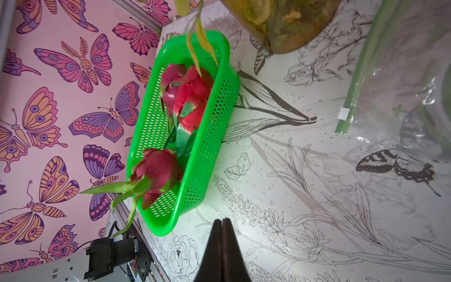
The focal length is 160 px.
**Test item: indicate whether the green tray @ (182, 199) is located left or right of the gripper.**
left

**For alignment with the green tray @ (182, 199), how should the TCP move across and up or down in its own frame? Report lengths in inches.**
2.7 in to the left; 4.8 in down

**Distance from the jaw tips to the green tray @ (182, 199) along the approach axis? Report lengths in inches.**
5.4 in

